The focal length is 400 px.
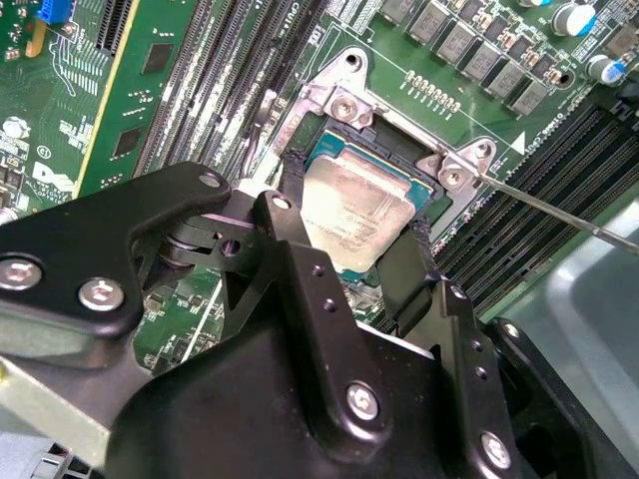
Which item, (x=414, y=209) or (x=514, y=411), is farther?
(x=414, y=209)

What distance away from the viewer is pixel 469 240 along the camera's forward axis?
0.160 metres

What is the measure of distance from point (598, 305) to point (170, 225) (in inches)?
6.04

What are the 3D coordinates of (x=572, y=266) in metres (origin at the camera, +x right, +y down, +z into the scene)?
(0.106, 0.012, 0.164)

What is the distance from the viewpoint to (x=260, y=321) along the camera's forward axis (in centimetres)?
7.7

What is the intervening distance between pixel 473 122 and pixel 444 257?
57 millimetres

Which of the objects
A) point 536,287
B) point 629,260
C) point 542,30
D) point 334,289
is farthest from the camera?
point 536,287

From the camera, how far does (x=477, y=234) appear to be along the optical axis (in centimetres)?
15.9

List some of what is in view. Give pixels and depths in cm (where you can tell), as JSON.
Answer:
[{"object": "thin lever rod", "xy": [559, 212]}, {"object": "cpu", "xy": [354, 205], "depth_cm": 14.4}]

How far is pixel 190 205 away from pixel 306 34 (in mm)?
68

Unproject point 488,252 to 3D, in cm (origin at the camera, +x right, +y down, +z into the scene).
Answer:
(7.1, 0.6, 16.3)

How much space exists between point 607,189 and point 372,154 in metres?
0.089

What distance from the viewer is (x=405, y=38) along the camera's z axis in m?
0.123

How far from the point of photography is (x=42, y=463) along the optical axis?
0.699 feet

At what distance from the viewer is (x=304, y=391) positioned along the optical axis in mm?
65

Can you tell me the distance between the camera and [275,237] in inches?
3.70

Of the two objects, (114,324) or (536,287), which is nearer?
(114,324)

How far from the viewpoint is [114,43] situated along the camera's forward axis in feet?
0.388
